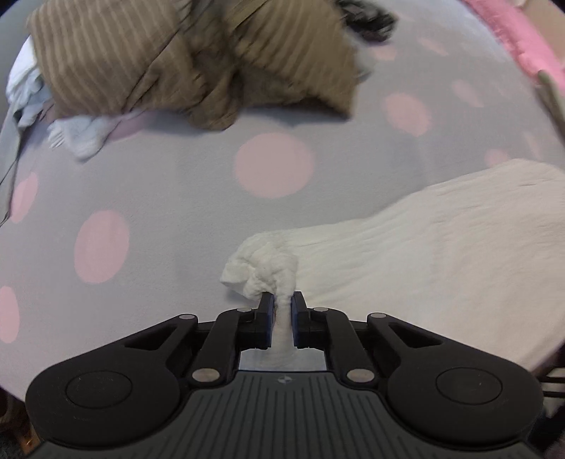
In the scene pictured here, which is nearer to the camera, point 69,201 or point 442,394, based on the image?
point 442,394

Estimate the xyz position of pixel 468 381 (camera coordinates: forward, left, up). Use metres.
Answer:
(0.048, -0.048, -0.038)

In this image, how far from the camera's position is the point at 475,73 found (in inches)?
14.33

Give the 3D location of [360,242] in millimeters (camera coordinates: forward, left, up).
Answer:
(215, -64, -5)

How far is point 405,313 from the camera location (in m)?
0.208

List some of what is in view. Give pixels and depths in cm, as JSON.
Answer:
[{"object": "cream-white textured garment", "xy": [441, 247], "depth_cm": 22.7}, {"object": "brown striped garment", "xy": [183, 60], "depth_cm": 18.6}]

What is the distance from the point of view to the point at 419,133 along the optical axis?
0.273 metres

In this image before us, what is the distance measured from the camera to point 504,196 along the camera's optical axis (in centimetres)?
25.9

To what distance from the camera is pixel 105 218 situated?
0.712 feet

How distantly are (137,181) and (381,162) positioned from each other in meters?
0.250

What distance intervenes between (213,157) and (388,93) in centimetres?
24.1

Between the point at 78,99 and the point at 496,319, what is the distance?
50.1 centimetres

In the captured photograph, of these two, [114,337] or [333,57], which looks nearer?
[114,337]

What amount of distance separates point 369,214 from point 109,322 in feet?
0.852

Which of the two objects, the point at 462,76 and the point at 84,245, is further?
the point at 462,76

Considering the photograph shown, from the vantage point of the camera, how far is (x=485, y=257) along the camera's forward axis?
0.754ft

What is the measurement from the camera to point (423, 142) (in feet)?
0.883

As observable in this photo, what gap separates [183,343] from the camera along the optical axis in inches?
3.04
